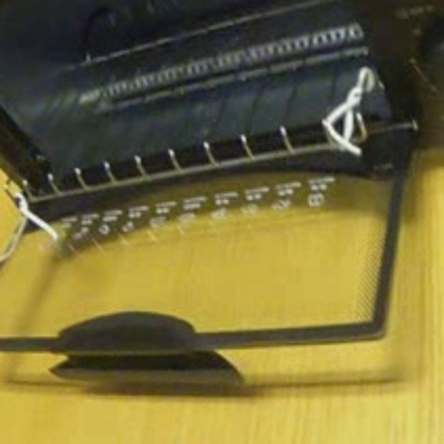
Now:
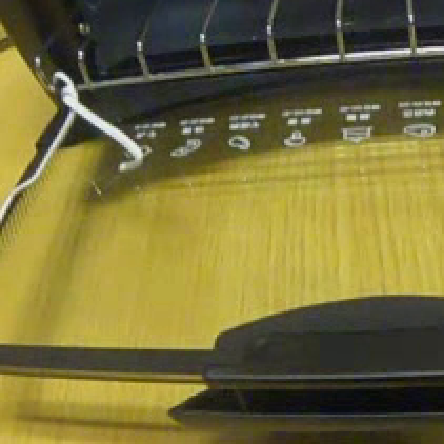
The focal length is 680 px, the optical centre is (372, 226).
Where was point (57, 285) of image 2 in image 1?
[39, 311]
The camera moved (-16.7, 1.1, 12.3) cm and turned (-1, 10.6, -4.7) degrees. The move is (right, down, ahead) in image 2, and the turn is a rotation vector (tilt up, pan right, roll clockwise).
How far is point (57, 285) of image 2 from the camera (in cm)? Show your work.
Match in image 1: (39, 311)
Lens distortion: too large to triangulate
Estimated depth ≈ 20.7 cm
